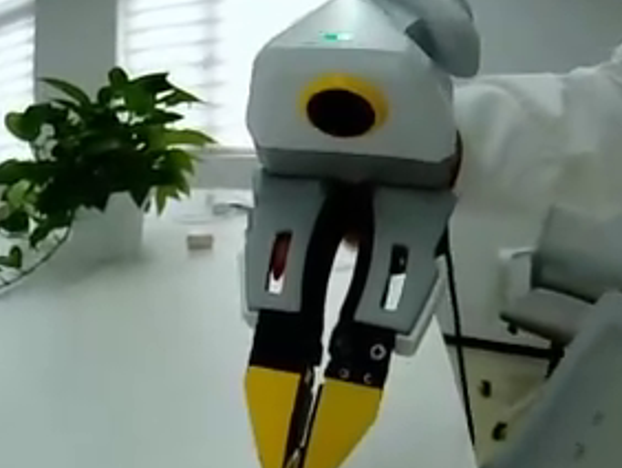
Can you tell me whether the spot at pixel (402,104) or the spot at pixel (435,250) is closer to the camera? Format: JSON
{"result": "spot at pixel (402,104)"}
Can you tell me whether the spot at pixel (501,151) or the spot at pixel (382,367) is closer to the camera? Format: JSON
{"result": "spot at pixel (382,367)"}
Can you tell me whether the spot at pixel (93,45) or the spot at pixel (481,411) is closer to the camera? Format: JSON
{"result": "spot at pixel (481,411)"}
